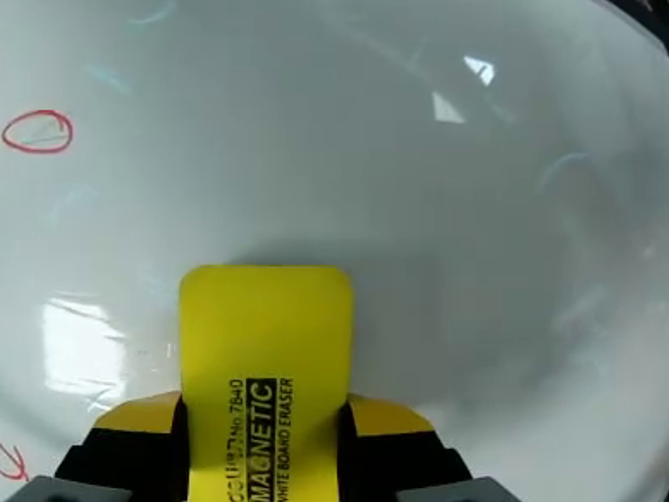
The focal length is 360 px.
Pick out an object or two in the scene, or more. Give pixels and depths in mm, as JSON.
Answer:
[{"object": "eraser", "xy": [265, 406], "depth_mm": 89}]

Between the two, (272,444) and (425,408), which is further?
(425,408)

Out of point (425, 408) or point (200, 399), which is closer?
point (200, 399)

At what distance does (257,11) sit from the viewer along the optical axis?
12.9 cm

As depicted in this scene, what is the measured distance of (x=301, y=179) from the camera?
127 mm

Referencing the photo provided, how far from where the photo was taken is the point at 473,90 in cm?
14.4

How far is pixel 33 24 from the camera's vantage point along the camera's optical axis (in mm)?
109

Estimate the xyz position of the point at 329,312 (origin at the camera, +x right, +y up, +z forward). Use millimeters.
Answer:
(-1, -16, 96)

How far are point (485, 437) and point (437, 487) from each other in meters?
0.097

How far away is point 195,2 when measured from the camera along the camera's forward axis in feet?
0.409

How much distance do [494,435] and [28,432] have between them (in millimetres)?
205

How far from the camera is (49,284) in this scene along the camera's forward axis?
10.7cm

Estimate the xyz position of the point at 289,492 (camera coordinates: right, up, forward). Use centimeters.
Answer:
(-0.9, -7.0, 8.8)

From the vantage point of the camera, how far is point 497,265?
0.140 meters

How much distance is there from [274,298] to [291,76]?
0.290ft

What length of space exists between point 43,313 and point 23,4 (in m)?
0.174

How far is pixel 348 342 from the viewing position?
9.7 centimetres

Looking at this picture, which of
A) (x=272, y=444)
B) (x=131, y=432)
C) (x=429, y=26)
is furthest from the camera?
(x=429, y=26)
